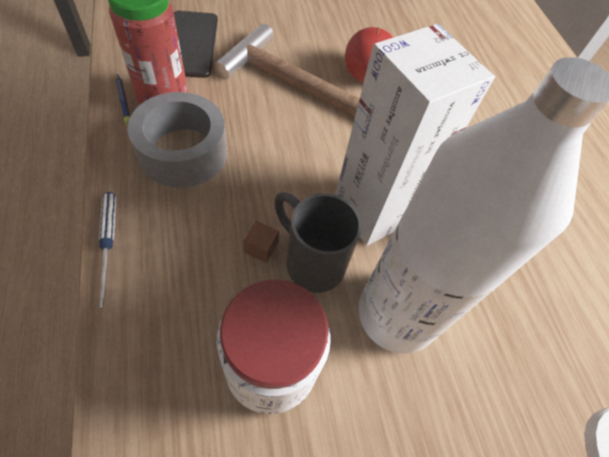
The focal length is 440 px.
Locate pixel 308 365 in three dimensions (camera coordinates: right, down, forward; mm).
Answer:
(3, 98, 312)

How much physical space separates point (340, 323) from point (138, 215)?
25.4 centimetres

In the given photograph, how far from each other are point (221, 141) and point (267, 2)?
349 mm

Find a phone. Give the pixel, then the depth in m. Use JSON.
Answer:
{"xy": [196, 41], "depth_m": 0.640}

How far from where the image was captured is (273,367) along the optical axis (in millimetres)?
309

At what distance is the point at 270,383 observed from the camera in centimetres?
30.4

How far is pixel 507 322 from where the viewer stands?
1.532 feet

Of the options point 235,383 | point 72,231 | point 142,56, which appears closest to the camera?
point 235,383

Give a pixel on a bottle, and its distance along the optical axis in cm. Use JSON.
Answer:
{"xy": [483, 208], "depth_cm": 23.6}

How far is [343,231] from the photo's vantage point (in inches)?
17.96

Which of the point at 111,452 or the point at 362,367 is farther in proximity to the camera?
the point at 362,367

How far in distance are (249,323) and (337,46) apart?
51.0 cm

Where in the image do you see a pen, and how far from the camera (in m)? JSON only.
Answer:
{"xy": [123, 99], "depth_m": 0.570}

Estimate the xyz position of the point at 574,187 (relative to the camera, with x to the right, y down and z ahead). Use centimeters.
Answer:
(14.7, -2.2, 23.4)

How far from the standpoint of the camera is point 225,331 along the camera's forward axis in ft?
1.046

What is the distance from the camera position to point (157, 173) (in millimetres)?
500

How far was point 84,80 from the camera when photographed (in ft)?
5.762

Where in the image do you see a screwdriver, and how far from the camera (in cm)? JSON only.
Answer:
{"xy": [106, 235], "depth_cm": 46.4}

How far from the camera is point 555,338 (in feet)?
1.516

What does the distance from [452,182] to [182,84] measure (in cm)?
41.5
